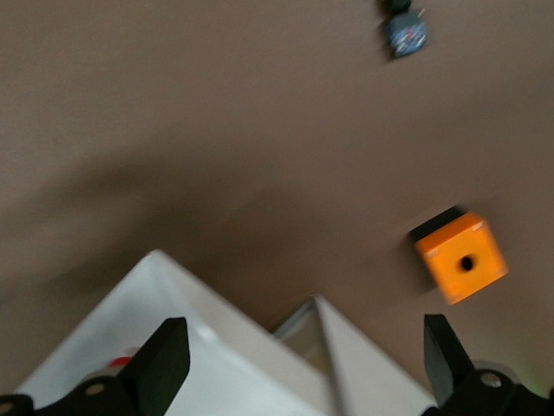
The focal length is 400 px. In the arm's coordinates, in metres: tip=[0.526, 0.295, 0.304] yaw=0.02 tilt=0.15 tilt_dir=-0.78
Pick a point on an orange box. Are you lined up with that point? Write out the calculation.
Orange box: pixel (462, 258)
Going straight down, the gripper lands at: (292, 169)
Offset right in the image ~ 0.189 m
Offset up in the image ~ -0.102 m
Image right, in the arm's axes = (cos(yaw), sin(yaw)) = (cos(0.02), sin(0.02)) = (1.000, 0.020)
Image up, in the arm's axes = (-sin(yaw), cos(yaw)) = (-0.020, 1.000)
Move = offset right * image right + offset up * image up = 0.189 * (1.000, 0.020) + (-0.102) * (-0.020, 1.000) = (0.191, -0.098) m
Target = tip + move = (0.526, 0.295) + (0.191, -0.098) = (0.717, 0.197) m
Length of the move = sqrt(0.191**2 + (-0.098)**2) = 0.215 m
Lined up (within 0.02 m)? 0.215 >= 0.02, so no
